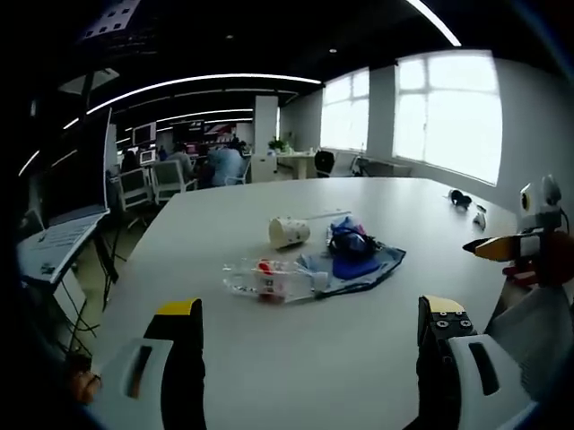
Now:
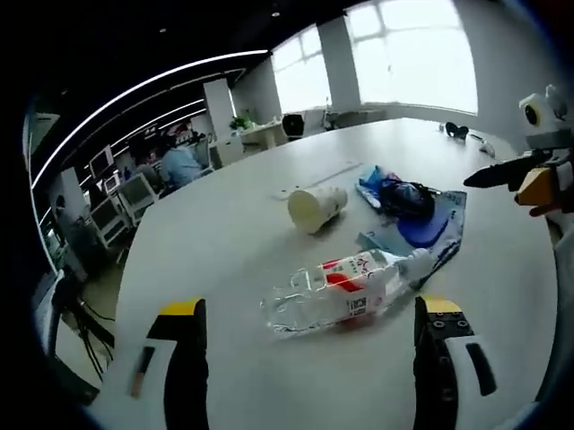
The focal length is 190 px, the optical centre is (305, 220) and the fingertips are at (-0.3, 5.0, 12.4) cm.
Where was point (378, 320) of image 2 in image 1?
[283, 303]
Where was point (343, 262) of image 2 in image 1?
[272, 262]
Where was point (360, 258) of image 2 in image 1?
[281, 263]
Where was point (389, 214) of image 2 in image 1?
[331, 251]
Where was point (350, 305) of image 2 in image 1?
[265, 282]
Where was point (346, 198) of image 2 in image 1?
[309, 233]
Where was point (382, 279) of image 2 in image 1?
[287, 277]
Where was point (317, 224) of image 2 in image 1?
[281, 244]
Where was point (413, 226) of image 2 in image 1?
[343, 263]
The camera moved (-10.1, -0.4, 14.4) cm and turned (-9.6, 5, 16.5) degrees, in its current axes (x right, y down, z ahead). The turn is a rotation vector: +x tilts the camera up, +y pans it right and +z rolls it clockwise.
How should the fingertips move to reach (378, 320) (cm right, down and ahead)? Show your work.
In image 1: (283, 303)
Lens distortion: too large to triangulate
Estimated depth: about 16.2 cm
Right of the camera: about 7.3 cm
Down from the camera: about 10.1 cm
Offset = (right, down, depth) - fingertips = (7.3, 10.1, 16.2) - (-0.3, 5.0, 12.4) = (7.6, 5.1, 3.8) cm
Between the fingers? no
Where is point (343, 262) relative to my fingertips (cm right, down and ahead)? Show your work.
In image 1: (272, 262)
Lens distortion: small
With the camera's turn undone = (272, 262) rotated by (9.6, -5, -16.5) degrees = (265, 240)
Disparity in x = 265 - 343 = -78 px
Pixels from centre = 265 - 305 = -40 px
Depth = (focal length * move right - pixels from centre * move ahead) / disparity = (190 * (-10.1) - (-40) * 14.4) / (-78) = (-1919 - (-576)) / (-78) = -1343 / (-78) = 17.2 cm
Right of the camera: about 3.6 cm
Down from the camera: about 4.0 cm
Offset = (right, down, depth) - fingertips = (3.6, 4.0, 17.2) - (-0.3, 5.0, 12.4) = (3.9, -1.0, 4.8) cm
Between the fingers? no
